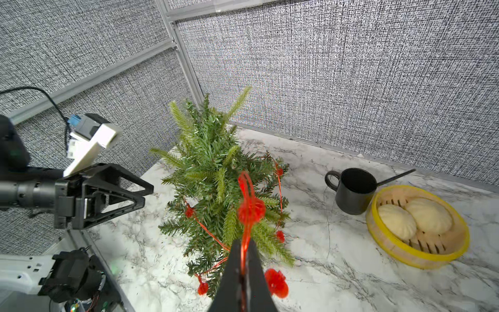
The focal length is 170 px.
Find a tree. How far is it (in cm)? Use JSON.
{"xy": [208, 159], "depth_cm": 28.7}
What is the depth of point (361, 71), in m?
0.479
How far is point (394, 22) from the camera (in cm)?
38.7
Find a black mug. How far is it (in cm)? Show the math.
Position in the image: (350, 203)
Edge pixels: (339, 207), (357, 168)
Size in the image = √((357 - 339)² + (207 - 168)²) = 43 px
Actual size ≈ 11.4 cm
Depth = focal length · actual size / size in the image = 170 · 11.4 / 43 = 45.1 cm
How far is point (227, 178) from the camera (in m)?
0.294
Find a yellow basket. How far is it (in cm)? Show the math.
Position in the image: (428, 250)
Edge pixels: (400, 260), (435, 195)
Size in the image = √((435 - 400)² + (260 - 195)²) = 74 px
Actual size ≈ 17.4 cm
Depth = focal length · actual size / size in the image = 170 · 17.4 / 74 = 40.0 cm
